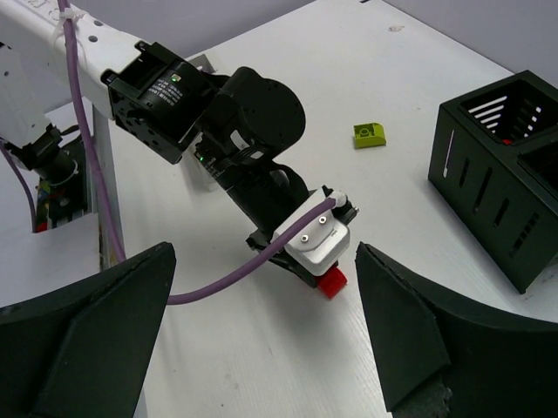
### Distance from the jaw tips to the lime green lego at pixel (369, 134) along the approach axis? Use mm.
362 mm.

### Do we move right or left to line up with the black box at pixel (494, 151)?
Right.

### Where is the lime green lego at pixel (369, 134) left-right relative to the gripper fingers, and how far? Use mm.
147 mm right.

